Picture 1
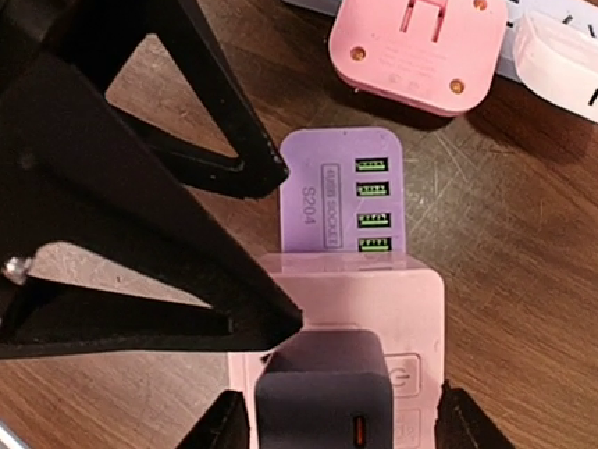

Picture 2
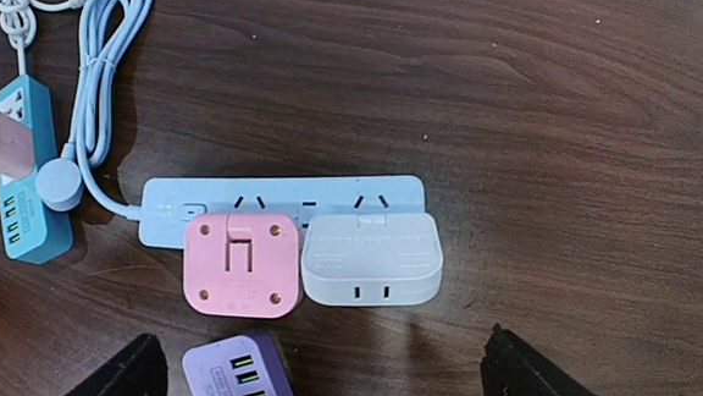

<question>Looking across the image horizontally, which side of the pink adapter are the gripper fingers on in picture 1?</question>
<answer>left</answer>
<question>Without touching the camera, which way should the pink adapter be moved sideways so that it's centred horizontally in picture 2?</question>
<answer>right</answer>
